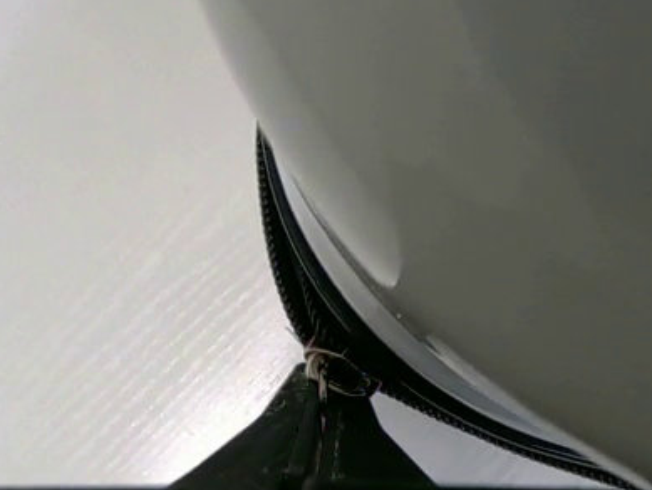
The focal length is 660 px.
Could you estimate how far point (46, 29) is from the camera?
27.7cm

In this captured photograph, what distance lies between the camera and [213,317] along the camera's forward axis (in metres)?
0.255

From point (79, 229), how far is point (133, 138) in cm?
4.2

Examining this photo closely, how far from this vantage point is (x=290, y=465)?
85mm

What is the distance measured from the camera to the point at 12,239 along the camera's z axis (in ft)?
0.875

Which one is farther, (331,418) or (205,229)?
(205,229)

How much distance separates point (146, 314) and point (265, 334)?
0.157 feet

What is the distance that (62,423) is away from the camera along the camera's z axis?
0.255m

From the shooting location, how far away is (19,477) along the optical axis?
0.253 metres

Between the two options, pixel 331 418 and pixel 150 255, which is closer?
pixel 331 418

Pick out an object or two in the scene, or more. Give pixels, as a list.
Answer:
- dark zip [297,281]

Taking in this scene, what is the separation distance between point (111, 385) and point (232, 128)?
11.1 cm

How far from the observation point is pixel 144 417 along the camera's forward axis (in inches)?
9.92

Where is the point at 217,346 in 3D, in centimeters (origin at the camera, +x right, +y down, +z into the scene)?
(-4.2, 4.0, 25.3)

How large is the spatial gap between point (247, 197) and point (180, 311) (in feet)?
0.169

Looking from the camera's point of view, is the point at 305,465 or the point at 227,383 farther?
the point at 227,383

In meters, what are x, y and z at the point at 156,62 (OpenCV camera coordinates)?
(-0.067, -0.071, 0.271)

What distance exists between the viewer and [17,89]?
275mm
